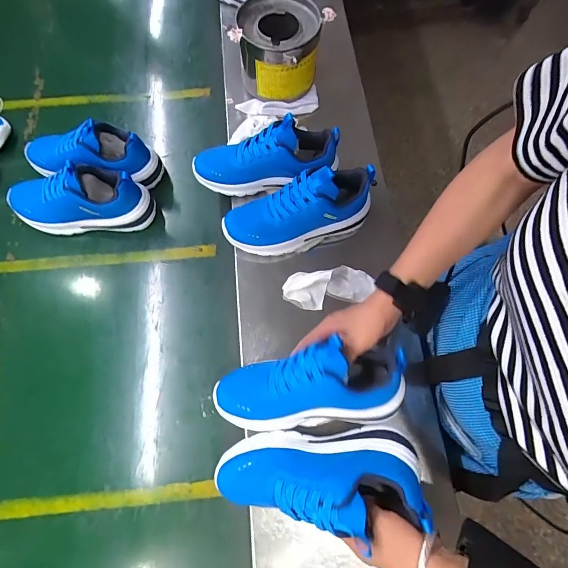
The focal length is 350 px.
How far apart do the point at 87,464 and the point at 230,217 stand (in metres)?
0.403

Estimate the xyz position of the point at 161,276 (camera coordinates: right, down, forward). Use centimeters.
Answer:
(-20.2, -1.3, 56.8)

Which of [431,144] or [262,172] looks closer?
[262,172]

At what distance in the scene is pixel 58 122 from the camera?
63.9 centimetres

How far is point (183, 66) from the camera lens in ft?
2.324

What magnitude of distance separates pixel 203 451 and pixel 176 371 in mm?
118

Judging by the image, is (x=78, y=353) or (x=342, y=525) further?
(x=78, y=353)

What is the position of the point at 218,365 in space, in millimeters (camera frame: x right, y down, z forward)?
(-99, 122, 520)

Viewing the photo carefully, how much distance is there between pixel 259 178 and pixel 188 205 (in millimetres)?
153

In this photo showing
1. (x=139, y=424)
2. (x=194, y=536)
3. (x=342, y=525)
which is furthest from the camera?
(x=139, y=424)

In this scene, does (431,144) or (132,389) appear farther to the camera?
(431,144)

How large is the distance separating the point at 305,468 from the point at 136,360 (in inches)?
11.77

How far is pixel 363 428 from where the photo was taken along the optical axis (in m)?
0.429

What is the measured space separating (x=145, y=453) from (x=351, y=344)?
32.9cm

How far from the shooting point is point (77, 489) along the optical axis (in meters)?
0.471

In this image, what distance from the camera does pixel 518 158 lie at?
0.306 m

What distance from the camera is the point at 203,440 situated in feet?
1.632

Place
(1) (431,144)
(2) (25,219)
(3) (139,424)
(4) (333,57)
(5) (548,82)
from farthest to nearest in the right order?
(1) (431,144), (4) (333,57), (2) (25,219), (3) (139,424), (5) (548,82)

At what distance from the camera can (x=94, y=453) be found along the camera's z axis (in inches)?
19.20

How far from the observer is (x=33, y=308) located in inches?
21.47

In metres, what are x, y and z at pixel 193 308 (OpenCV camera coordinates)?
(-0.145, 0.038, 0.555)

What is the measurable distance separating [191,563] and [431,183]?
169.7 cm

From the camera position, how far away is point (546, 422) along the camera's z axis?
0.874ft
